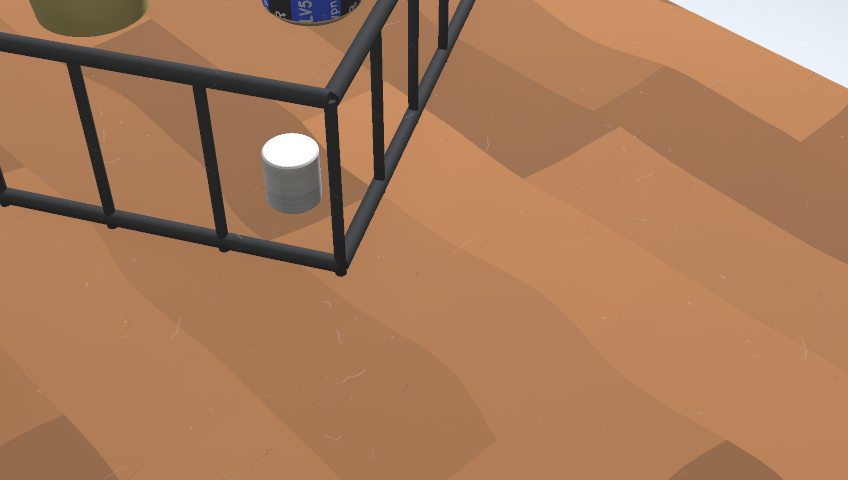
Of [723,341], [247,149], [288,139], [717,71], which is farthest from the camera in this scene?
[717,71]

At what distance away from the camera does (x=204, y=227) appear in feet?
1.505

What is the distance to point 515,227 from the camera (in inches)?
18.54

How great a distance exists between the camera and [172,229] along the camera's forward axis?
458mm

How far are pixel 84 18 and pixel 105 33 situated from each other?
1.4cm

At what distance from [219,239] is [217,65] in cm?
13.4

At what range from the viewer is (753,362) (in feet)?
1.371

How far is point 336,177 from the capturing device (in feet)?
1.359

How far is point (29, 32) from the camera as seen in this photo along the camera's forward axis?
1.890 ft

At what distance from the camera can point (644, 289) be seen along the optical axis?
1.460 feet

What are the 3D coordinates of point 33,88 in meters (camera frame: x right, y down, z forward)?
(-0.187, -0.072, 0.541)

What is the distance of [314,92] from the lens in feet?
1.282

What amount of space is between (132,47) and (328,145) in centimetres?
20.7

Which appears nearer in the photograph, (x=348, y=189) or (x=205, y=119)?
(x=205, y=119)

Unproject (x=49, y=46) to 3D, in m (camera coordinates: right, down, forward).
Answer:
(-0.136, -0.070, 0.411)

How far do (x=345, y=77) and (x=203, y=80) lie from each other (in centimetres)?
5.0

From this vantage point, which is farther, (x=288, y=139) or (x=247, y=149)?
(x=247, y=149)
